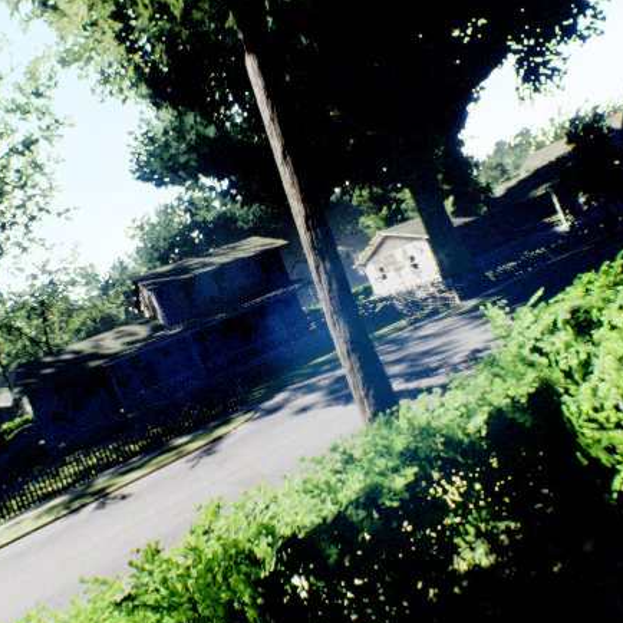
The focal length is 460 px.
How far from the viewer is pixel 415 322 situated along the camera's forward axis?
26.6 m

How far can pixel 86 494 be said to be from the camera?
53.4 ft

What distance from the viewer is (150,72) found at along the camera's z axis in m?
24.2

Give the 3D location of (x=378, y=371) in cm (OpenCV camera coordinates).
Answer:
(125, 115, 917)

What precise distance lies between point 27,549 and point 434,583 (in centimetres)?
1343

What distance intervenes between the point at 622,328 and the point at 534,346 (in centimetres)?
144

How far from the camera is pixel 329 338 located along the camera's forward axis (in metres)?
34.3

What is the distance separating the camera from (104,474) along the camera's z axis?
18419mm

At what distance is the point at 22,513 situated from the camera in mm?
17082

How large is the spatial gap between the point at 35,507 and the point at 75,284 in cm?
4857

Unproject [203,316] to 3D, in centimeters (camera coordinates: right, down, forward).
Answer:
(-765, 34, 3137)

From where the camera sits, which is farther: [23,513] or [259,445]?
[23,513]

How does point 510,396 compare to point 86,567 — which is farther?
point 86,567

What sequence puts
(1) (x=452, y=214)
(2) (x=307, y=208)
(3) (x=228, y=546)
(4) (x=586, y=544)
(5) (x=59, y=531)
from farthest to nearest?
(1) (x=452, y=214) → (5) (x=59, y=531) → (2) (x=307, y=208) → (4) (x=586, y=544) → (3) (x=228, y=546)

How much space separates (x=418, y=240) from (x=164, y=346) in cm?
2413

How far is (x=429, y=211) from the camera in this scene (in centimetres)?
2959

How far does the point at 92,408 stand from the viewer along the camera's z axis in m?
29.2

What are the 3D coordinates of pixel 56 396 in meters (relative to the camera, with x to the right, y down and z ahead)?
(-16.58, 5.55, 28.35)

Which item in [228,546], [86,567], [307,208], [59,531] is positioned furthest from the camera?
[59,531]

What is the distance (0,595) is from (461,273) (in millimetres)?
26626

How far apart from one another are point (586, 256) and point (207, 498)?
83.0ft

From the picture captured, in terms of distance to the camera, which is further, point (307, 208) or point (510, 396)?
point (307, 208)

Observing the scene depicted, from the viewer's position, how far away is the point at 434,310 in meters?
27.3
